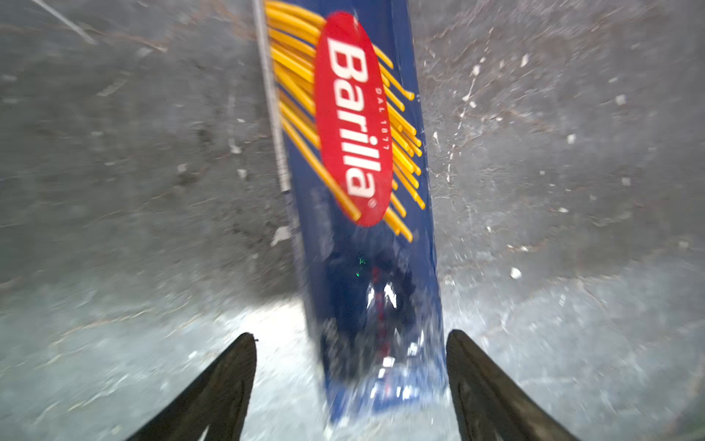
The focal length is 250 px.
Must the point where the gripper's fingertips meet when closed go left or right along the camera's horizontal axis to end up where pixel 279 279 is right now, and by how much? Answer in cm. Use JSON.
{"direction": "left", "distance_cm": 4.1}

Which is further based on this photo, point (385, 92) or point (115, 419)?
point (115, 419)

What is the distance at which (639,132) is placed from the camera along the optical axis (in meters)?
0.187

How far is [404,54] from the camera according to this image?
0.391 ft

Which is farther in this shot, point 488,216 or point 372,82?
point 488,216

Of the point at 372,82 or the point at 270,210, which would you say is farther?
the point at 270,210

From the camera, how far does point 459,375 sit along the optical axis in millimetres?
86

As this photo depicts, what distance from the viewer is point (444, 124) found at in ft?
0.516

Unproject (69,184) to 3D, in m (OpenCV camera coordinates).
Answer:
(-0.141, -0.011, 0.123)

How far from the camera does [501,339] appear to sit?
174 mm

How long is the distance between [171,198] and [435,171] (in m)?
0.152

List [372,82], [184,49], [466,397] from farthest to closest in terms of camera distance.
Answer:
[184,49], [372,82], [466,397]

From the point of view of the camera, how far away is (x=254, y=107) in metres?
0.136

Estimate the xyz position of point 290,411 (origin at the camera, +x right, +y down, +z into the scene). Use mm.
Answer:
(-37, 114, 149)

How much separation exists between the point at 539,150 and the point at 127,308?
267 millimetres

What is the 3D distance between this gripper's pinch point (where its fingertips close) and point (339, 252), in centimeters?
3.6

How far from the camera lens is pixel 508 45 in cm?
16.3

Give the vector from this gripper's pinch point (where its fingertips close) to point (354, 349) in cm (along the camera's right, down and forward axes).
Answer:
(0.2, 0.7, 1.6)

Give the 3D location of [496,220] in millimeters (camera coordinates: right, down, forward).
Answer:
(98, 7, 168)

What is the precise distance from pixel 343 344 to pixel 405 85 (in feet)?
0.380

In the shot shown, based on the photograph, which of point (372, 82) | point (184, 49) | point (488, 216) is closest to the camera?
point (372, 82)

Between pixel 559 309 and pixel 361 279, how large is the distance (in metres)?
0.171

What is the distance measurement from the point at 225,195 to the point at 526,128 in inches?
7.74

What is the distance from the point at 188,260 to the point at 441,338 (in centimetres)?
13.9

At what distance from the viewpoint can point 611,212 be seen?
0.186 meters

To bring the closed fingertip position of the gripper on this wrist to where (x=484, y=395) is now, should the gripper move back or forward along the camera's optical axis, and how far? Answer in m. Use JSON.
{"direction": "back", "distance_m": 0.023}

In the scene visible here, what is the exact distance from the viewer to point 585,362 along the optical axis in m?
0.189
